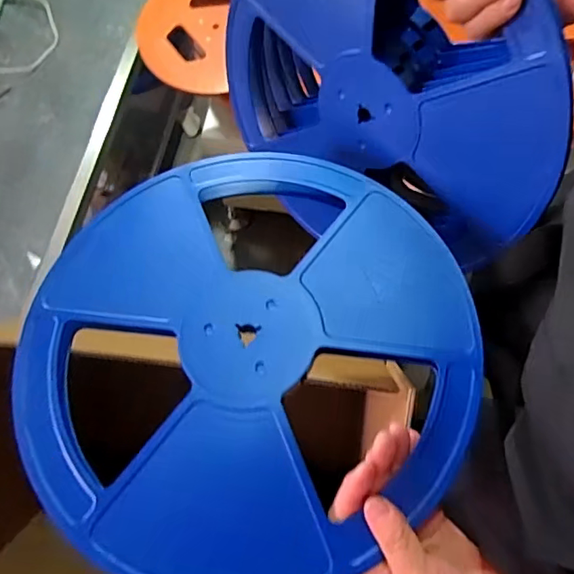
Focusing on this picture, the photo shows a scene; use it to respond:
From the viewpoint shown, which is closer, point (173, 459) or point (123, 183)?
point (173, 459)

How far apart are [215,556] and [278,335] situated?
0.468 feet

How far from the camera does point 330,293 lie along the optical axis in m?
0.400

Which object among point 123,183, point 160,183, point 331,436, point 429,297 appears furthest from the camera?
point 123,183

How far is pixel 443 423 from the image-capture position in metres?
0.369

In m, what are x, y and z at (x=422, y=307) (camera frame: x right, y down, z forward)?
(0.099, 0.014, 0.393)

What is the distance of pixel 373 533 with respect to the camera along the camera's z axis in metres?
0.339

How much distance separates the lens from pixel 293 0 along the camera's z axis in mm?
430

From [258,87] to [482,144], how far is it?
231 millimetres

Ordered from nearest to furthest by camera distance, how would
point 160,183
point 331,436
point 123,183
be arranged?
point 160,183 < point 331,436 < point 123,183

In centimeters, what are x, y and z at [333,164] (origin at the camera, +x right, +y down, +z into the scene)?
(4.0, -10.5, 45.2)

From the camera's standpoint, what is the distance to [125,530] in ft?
1.122

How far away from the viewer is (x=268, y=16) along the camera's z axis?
452mm

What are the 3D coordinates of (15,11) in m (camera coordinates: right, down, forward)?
(-0.519, -0.528, 1.005)

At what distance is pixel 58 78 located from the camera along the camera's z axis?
0.987 metres

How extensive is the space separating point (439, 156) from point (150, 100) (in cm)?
120.3

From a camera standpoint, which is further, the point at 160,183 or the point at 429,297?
the point at 160,183

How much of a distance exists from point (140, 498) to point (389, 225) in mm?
262

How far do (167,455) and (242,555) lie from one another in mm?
77

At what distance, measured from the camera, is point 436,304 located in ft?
1.289

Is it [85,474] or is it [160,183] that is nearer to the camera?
[85,474]

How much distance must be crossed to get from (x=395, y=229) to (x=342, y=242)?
0.143 ft

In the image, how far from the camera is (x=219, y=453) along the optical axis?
1.191 ft
